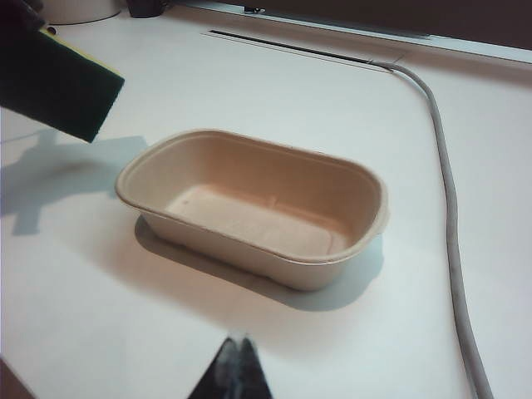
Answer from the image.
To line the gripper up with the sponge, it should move 14.0 centimetres to the left and 5.0 centimetres up.
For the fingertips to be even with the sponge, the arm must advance 18.9 centimetres.
